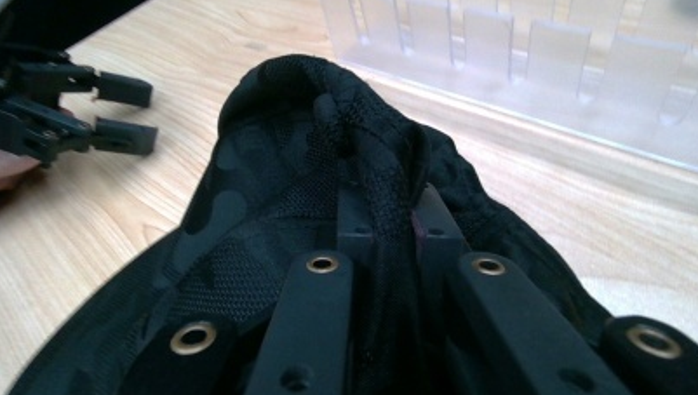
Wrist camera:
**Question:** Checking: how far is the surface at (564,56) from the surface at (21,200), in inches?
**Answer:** Just about 15.2 in.

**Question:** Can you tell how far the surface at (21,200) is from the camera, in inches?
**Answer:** About 11.5 in.

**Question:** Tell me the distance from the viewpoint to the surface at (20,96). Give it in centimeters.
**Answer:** Somewhere near 24.7 cm.

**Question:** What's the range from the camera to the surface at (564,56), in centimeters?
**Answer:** Estimated at 19.2 cm.

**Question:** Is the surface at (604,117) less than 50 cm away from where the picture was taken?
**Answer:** Yes.

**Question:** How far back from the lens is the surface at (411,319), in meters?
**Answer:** Approximately 0.077 m.

